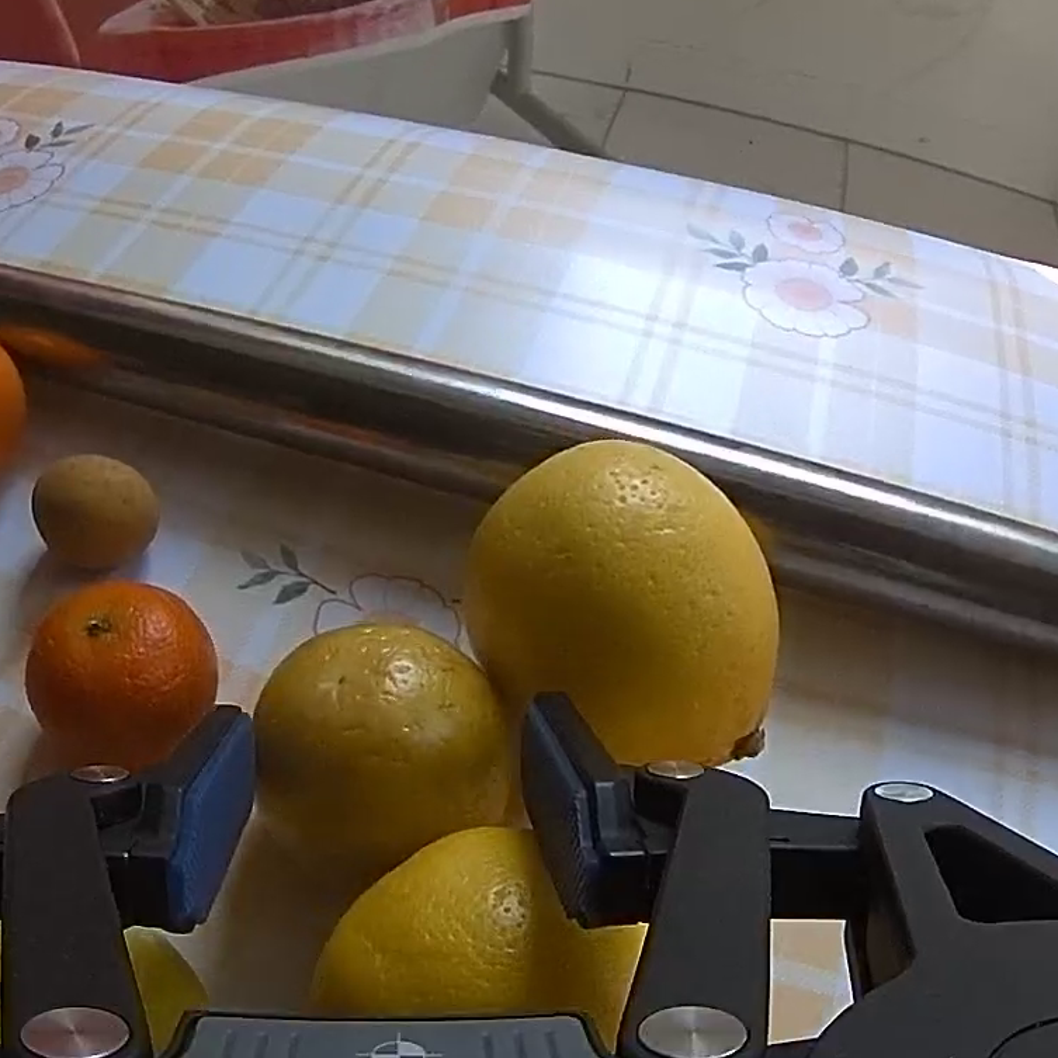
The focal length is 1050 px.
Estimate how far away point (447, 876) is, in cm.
14.1
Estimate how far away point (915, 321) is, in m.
0.284
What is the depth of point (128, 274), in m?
0.305
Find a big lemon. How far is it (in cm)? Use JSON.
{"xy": [617, 586], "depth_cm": 16.8}
